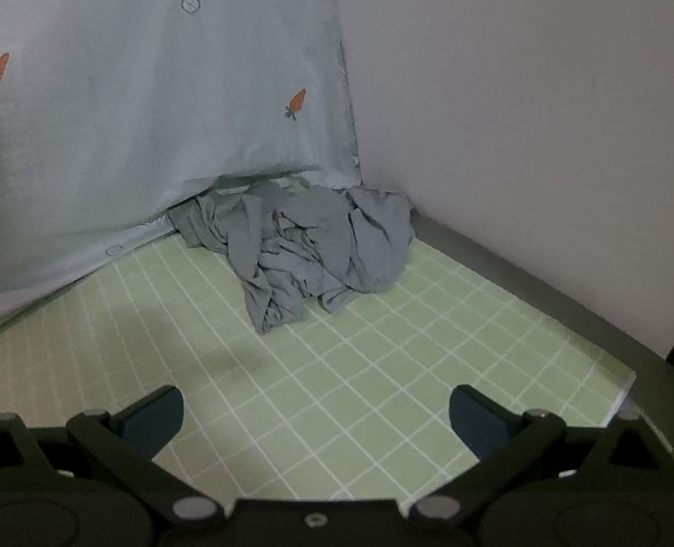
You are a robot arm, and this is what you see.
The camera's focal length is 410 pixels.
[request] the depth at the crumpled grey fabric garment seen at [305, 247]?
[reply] 0.593 metres.
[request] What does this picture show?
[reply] A two-fingered gripper reaches over a light-coloured checked surface beside a plain wall, with some rumpled cloth and a hanging patterned fabric in view.
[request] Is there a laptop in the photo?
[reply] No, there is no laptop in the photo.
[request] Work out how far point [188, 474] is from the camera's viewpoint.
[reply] 0.354 metres.
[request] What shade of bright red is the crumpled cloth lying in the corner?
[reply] The crumpled cloth is not red; it is grey.
